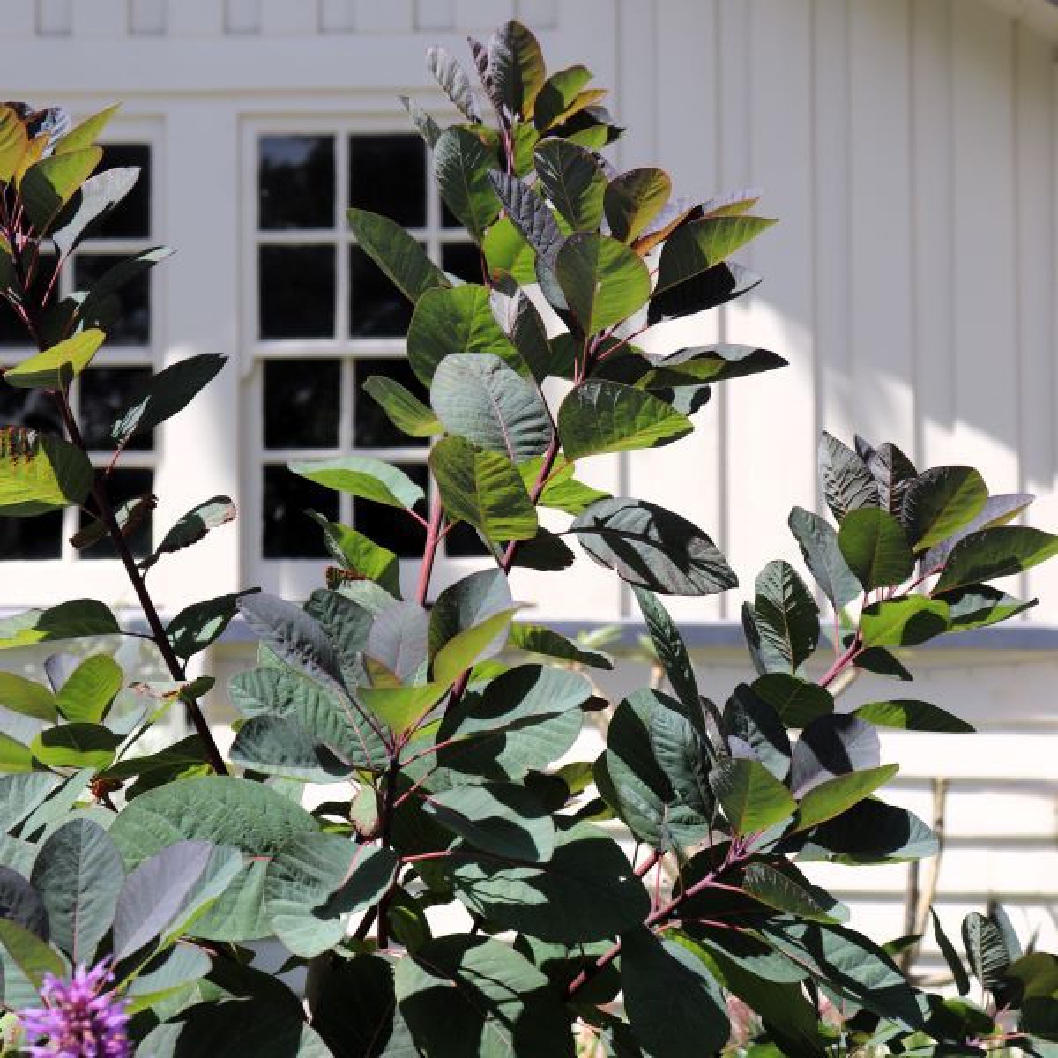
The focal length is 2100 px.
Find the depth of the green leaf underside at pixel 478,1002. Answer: 118.5 cm.
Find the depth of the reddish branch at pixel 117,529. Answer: 125.1 cm.
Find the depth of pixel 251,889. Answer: 117.0 cm.
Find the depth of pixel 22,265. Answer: 124.7 cm.
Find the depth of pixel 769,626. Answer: 125.4 cm.
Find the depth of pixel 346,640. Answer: 118.4 cm.
